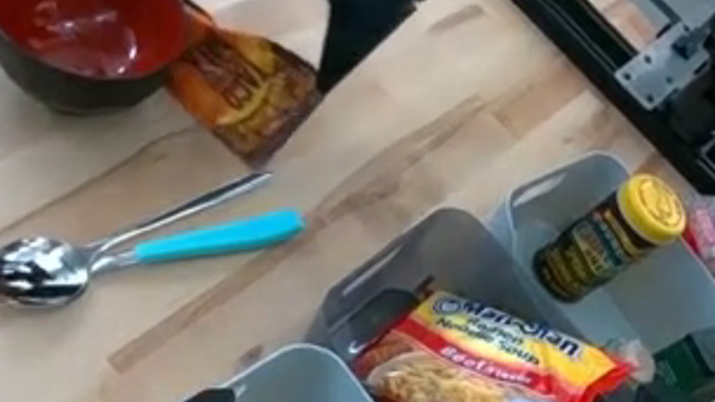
The ramen packet seen at x=238, y=78 — depth? Answer: 491 millimeters
To grasp the ramen packet seen at x=238, y=78, what opening width is needed? Answer: 83 millimeters
What is the distance between the ramen packet seen at x=238, y=78 and the yellow-lidded jar seen at x=636, y=222, measured point to point? Answer: 274 millimeters
